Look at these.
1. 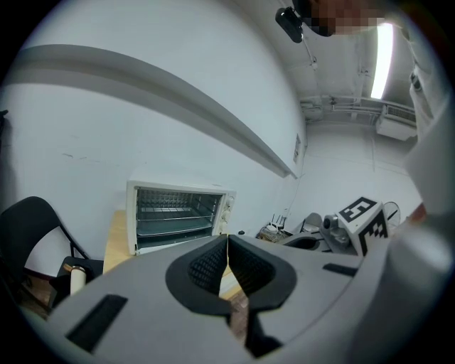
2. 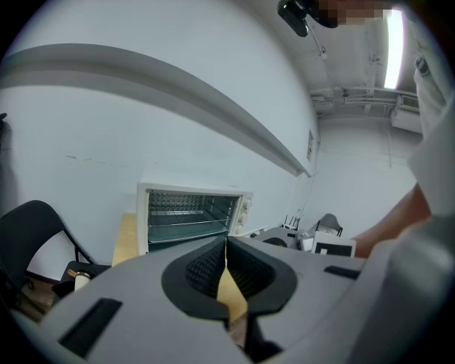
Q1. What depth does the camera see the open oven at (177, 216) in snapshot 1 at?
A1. Approximately 19.1 in.

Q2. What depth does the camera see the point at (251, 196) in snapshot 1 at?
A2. The point at (251, 196) in snapshot 1 sits about 53.7 in away.

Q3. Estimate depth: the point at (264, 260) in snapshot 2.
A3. It's 2.5 in away.

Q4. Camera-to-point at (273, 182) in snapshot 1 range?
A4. Roughly 69.6 in.

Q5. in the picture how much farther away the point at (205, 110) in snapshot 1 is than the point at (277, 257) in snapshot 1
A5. Depth difference is 24.4 in.

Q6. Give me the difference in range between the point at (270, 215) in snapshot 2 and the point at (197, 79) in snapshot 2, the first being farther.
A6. Depth difference is 43.6 in.

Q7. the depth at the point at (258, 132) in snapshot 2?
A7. Roughly 36.6 in from the viewpoint.

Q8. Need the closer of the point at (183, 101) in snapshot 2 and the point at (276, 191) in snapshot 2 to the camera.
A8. The point at (183, 101) in snapshot 2 is closest.

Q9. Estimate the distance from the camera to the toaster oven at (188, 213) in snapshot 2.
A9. Its depth is about 21.6 in.

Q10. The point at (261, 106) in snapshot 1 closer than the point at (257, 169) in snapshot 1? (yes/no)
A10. Yes.

